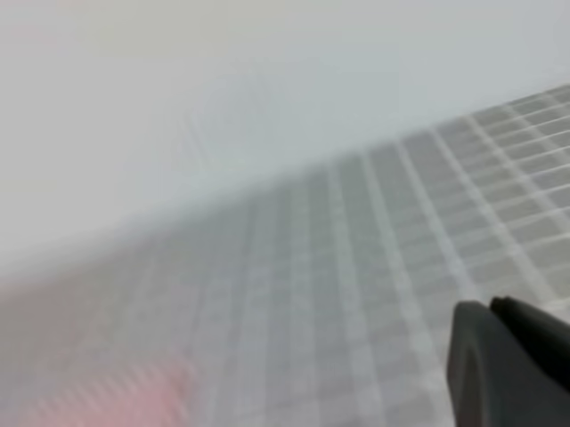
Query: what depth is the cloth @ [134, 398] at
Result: 0.442 metres
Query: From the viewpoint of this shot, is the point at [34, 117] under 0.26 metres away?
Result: no
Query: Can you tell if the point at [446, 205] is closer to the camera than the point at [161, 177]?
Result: yes
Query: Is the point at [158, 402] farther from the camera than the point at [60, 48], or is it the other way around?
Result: the point at [60, 48]
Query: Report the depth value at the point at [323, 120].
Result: 0.586 metres
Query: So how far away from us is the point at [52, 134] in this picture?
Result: 0.592 metres
